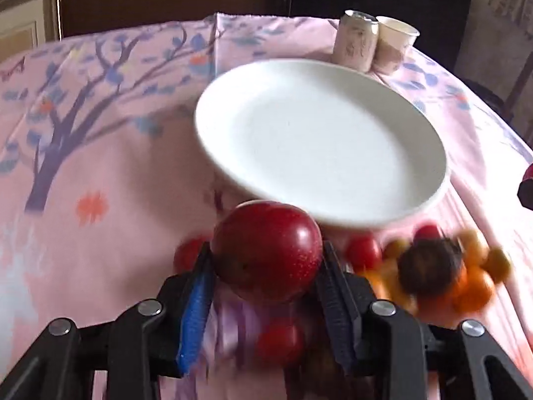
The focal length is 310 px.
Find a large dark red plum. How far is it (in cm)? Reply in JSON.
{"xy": [266, 251], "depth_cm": 10.0}
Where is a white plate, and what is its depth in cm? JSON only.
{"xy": [319, 145], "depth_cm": 30.9}
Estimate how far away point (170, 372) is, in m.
0.060
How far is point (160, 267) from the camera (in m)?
0.205
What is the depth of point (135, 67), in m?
0.409
